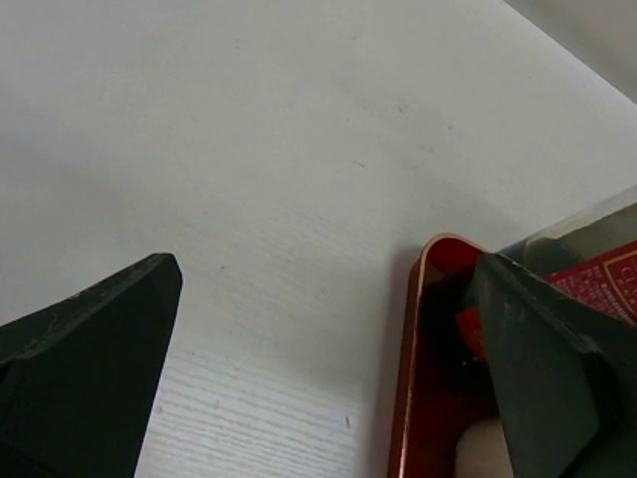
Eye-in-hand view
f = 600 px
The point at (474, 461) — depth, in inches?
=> 11.6 inches
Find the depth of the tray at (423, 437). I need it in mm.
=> 300 millimeters
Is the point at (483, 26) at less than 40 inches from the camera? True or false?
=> true
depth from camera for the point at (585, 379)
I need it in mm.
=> 82 millimeters
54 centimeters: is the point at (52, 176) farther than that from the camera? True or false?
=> false
